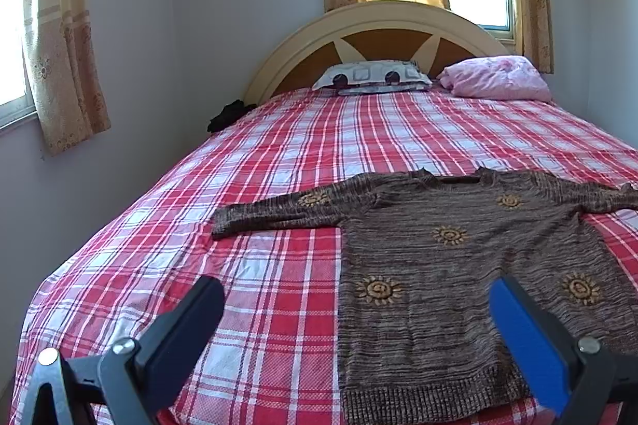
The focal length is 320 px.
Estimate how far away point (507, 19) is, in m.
1.833
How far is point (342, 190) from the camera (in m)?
0.632
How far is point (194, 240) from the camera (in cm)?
50.0
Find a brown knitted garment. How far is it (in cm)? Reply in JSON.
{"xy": [422, 354], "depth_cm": 28.5}
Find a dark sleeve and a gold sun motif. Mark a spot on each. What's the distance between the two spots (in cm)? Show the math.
Dark sleeve: at (319, 207), depth ≈ 58.0 cm
Gold sun motif: at (383, 291), depth ≈ 37.4 cm
Difference across the image ≈ 13.6 cm
Depth difference = 58.0 − 37.4 = 20.6 cm
Straight-line distance = √(difference across the image² + depth difference²) = √(13.6² + 20.6²) = 24.7 cm
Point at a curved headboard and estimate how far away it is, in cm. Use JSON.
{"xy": [429, 36], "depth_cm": 182.1}
